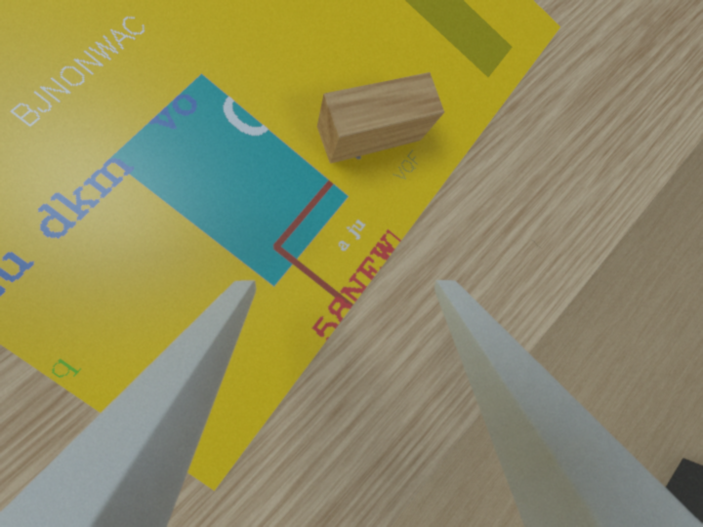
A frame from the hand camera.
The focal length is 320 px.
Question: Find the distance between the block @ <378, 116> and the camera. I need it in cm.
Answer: 15.5

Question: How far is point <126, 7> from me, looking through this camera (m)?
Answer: 0.166

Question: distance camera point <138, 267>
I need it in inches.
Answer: 6.0

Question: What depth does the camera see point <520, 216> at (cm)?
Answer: 20.4

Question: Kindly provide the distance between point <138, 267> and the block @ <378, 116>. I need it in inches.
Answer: 5.3

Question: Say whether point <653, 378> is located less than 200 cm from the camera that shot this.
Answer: yes

